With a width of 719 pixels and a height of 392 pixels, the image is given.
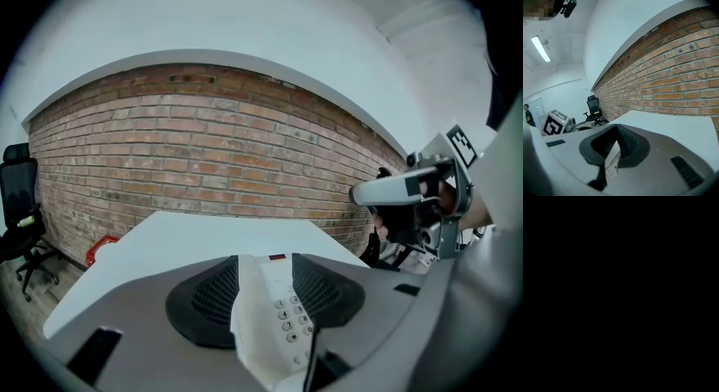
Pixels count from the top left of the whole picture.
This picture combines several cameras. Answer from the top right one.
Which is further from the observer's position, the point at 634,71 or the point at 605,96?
the point at 605,96

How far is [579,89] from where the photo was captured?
2351mm

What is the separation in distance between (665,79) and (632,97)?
424mm

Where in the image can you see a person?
[528, 114]

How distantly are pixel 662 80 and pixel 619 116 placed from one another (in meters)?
0.970

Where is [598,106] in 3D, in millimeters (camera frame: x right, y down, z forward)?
(-839, 326, 2070)

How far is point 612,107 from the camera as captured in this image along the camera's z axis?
1282 millimetres

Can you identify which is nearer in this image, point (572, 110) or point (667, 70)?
point (667, 70)

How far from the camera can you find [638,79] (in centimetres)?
55.9

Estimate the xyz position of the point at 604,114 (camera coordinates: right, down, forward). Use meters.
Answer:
(-0.647, 0.639, 2.163)

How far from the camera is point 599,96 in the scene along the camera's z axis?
192.9 cm

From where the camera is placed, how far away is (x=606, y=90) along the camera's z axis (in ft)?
4.256

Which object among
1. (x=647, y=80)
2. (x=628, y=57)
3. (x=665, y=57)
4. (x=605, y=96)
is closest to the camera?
(x=665, y=57)

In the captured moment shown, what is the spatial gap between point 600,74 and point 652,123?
106.3cm

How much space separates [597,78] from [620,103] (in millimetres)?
776

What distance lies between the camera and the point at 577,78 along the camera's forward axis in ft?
7.591

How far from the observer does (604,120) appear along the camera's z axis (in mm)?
2123

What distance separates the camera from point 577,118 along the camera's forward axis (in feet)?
7.245
